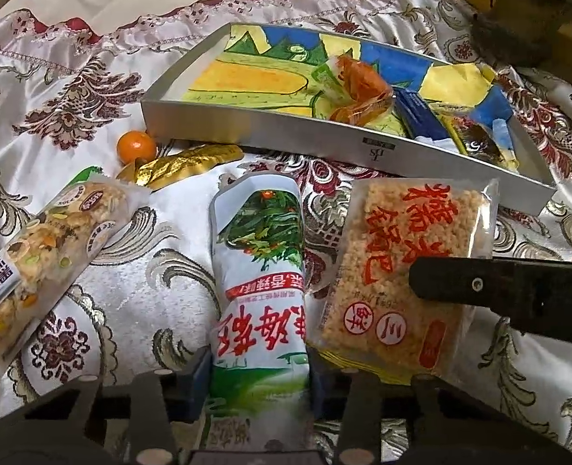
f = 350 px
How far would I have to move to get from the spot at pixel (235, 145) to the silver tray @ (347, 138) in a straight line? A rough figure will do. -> about 8 cm
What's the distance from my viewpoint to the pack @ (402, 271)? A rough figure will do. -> about 15 cm
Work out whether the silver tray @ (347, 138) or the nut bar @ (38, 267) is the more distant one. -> the silver tray
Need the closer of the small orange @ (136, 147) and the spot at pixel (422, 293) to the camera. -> the spot at pixel (422, 293)
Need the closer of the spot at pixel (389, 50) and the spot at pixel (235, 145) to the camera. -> the spot at pixel (235, 145)
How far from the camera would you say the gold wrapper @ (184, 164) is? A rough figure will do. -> about 24 cm
